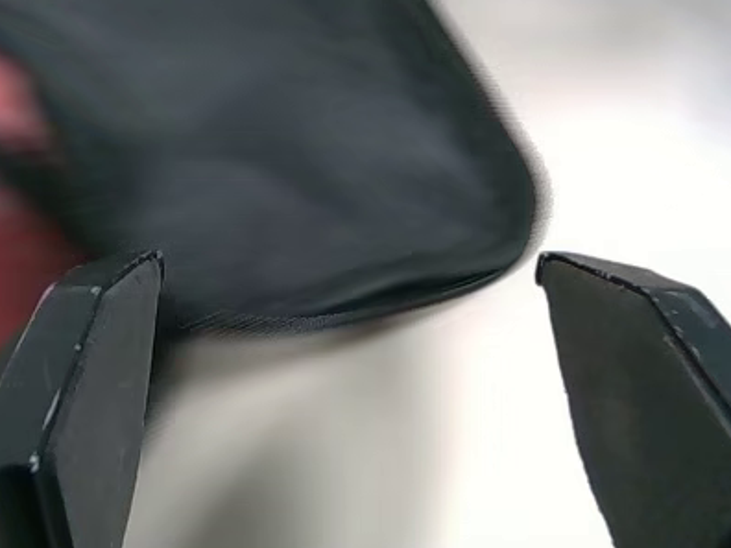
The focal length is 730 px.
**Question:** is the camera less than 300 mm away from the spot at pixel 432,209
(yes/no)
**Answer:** Yes

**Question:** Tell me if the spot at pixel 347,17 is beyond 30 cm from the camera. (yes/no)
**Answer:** No

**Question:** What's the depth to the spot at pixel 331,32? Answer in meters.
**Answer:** 0.208 m

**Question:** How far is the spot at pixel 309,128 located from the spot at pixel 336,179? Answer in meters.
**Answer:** 0.018 m

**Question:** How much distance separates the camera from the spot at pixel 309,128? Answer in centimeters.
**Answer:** 18.7 cm

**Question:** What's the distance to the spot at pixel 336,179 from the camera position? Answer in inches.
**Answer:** 7.1 in

